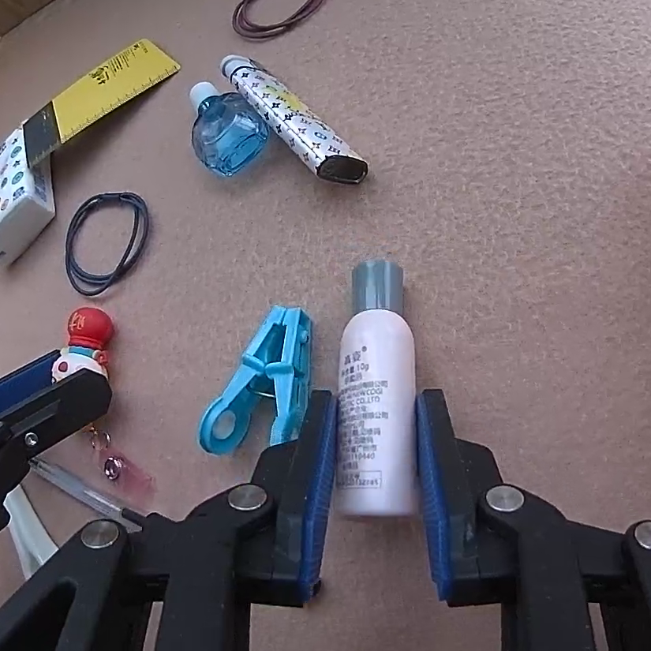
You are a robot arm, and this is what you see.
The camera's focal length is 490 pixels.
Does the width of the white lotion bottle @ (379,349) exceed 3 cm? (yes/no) no
